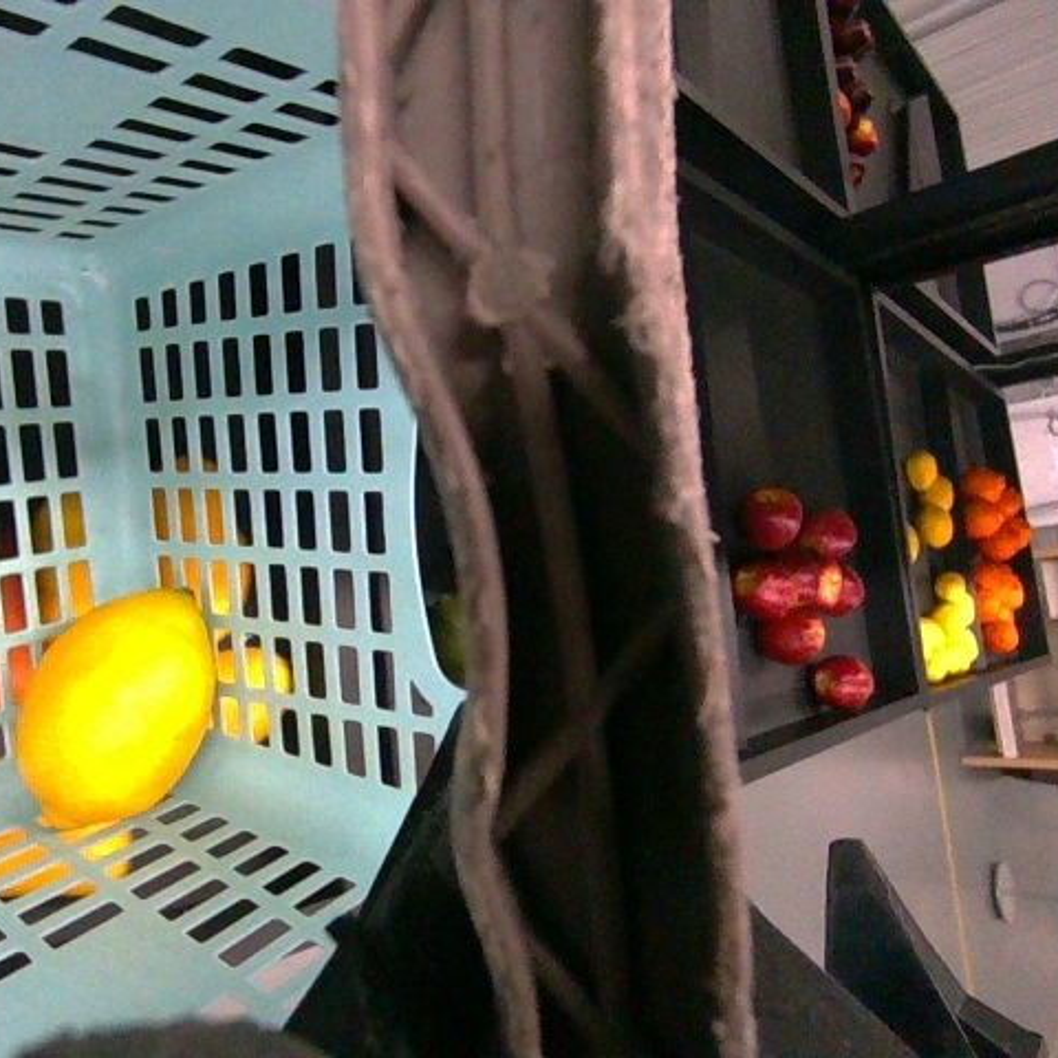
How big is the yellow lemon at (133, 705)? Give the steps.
True size ~ 7.3 cm
Endpoints: (15, 745), (220, 677)
Size in pixels = sqrt((220 - 15)**2 + (745 - 677)**2) = 216 px
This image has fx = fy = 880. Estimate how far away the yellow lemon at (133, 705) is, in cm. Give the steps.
Depth = focal length * true size / size in pixels = 880 * 7.3 / 216 = 29.7 cm
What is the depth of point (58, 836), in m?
0.303
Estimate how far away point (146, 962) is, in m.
0.246
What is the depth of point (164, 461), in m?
0.332
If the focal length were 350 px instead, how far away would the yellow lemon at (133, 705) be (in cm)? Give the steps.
Depth = focal length * true size / size in pixels = 350 * 7.3 / 216 = 11.8 cm
